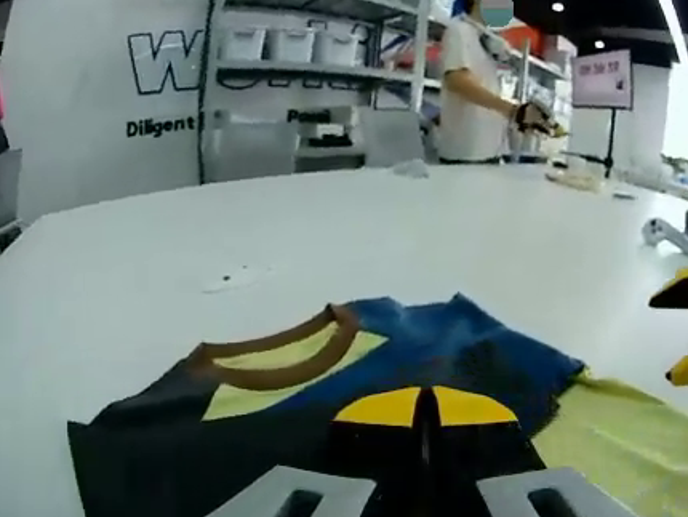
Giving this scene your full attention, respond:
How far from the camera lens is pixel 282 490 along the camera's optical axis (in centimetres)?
5.6

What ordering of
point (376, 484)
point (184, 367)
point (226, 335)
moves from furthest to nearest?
point (226, 335)
point (184, 367)
point (376, 484)

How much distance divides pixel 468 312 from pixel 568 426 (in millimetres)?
142

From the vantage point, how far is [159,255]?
43.3 cm

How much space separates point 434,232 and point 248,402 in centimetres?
39.9

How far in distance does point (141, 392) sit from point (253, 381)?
0.089m

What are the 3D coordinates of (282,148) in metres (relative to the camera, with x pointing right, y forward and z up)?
(-0.365, 1.834, 0.611)

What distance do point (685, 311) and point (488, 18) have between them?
152.4 cm

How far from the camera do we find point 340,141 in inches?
89.99

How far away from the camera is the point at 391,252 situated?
448mm

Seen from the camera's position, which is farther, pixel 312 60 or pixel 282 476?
pixel 312 60

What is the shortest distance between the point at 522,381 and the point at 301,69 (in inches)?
83.09

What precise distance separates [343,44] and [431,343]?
7.435 ft

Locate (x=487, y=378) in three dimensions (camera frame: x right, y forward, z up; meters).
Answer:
(0.096, 0.211, -0.086)

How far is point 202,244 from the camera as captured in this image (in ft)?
1.549

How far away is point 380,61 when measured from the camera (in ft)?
8.964

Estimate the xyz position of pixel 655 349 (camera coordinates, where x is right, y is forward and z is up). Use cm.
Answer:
(28.3, 20.9, -9.4)

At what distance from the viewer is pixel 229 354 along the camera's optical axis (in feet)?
0.815

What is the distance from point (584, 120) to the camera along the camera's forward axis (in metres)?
3.636

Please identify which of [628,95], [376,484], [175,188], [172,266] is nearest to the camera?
[376,484]

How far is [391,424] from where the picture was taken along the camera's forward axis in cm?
8.0

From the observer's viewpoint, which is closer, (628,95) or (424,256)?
(424,256)

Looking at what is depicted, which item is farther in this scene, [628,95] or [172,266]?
[628,95]
